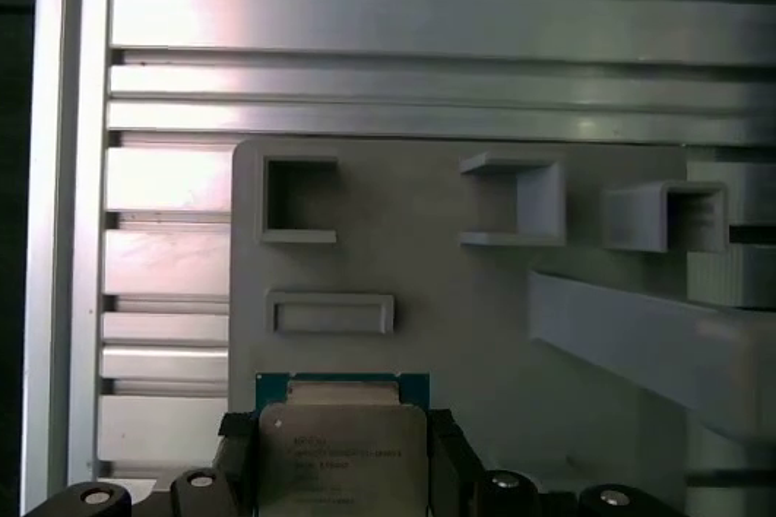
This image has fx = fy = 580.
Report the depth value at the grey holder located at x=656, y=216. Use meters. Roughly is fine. 0.24 m.
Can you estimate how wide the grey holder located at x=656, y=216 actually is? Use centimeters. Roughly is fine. 3 cm.
